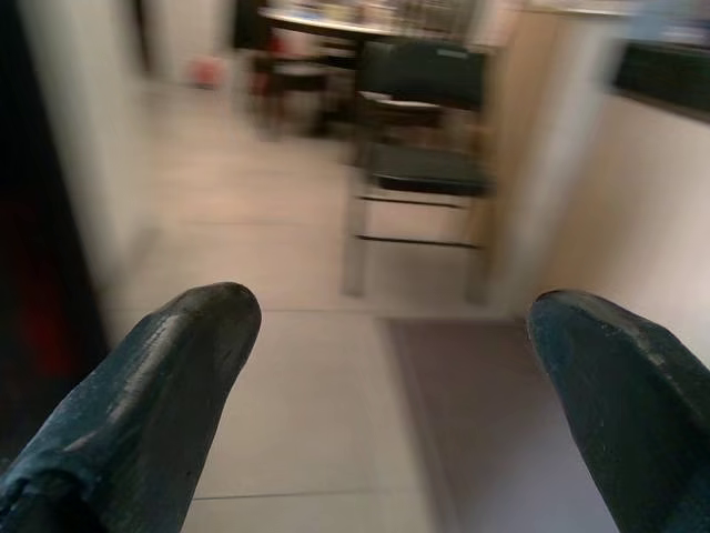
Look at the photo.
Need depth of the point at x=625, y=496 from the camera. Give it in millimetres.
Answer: Maybe 72 millimetres.
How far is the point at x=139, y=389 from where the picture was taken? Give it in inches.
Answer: Estimated at 2.4 inches.
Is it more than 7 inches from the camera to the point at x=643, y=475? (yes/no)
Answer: No.
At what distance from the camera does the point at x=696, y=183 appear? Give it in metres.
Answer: About 0.834 metres from the camera.
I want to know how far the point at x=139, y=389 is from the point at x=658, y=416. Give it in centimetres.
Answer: approx 7.5 centimetres
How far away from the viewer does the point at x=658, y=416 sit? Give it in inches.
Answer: About 2.6 inches.
